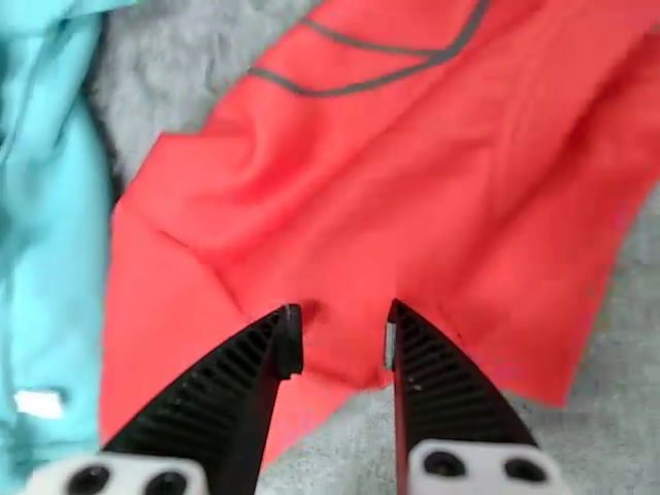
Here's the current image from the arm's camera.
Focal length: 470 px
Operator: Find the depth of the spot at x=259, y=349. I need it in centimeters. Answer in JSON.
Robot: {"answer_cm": 11}
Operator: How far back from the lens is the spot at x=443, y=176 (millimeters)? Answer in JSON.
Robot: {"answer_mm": 152}
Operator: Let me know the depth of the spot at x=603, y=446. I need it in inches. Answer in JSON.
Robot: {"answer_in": 8}
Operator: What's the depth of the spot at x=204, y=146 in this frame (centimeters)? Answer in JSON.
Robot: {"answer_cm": 15}
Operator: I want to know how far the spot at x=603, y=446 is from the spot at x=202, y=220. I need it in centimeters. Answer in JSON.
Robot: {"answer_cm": 20}
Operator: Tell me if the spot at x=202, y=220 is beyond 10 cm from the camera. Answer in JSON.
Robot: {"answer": true}
